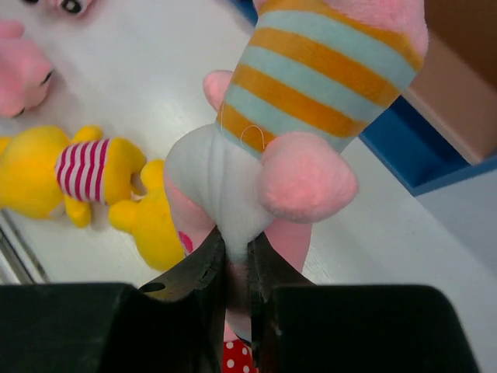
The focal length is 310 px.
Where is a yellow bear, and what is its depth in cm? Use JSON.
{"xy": [52, 174], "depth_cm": 36.2}
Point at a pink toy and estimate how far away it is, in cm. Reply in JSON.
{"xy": [26, 70], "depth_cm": 39.6}
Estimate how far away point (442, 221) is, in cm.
41.1
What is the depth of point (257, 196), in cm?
11.4
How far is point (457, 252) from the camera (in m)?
0.403
